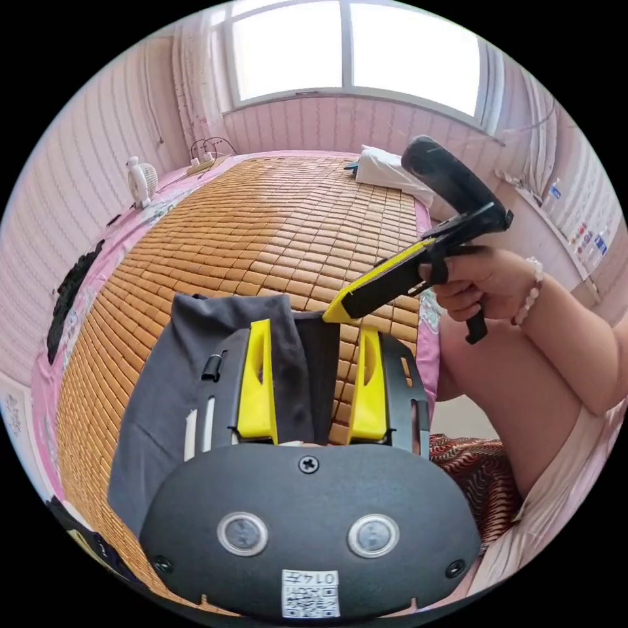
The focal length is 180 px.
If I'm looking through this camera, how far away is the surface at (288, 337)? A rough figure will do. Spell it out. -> Twenty-five centimetres
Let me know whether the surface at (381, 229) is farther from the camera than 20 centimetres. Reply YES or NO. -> YES
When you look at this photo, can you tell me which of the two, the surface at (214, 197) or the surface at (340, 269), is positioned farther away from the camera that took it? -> The surface at (214, 197)
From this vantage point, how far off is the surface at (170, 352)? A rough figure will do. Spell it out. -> Twenty-six centimetres
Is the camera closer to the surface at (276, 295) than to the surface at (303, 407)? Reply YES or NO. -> NO
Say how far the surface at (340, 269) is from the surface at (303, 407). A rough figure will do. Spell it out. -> Twenty-four centimetres
